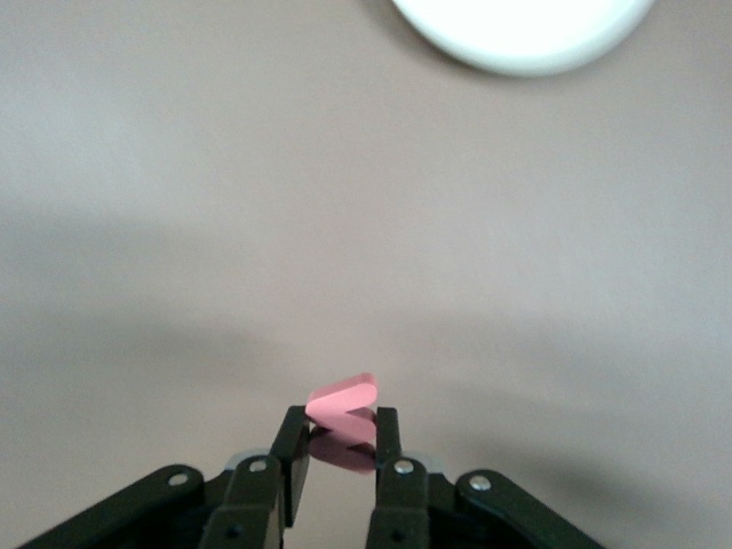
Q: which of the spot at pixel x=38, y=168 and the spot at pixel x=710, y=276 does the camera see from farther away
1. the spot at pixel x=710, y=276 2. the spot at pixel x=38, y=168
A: 1
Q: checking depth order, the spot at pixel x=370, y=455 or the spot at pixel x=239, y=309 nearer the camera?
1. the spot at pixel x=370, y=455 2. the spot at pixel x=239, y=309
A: 1
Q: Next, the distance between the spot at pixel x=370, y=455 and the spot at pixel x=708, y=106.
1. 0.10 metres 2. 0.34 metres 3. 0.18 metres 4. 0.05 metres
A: 2
